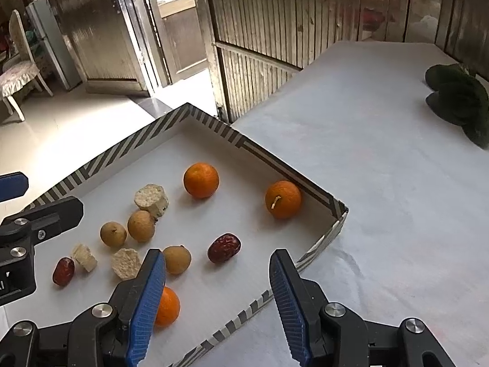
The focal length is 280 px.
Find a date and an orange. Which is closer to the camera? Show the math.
Date: pixel (227, 245), depth: about 21.5 cm
Orange: pixel (201, 176), depth: about 25.6 cm
Compare the depths: 21.5 < 25.6
Closer to the camera: date
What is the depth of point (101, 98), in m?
2.107
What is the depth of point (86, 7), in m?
1.507
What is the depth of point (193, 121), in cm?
33.4
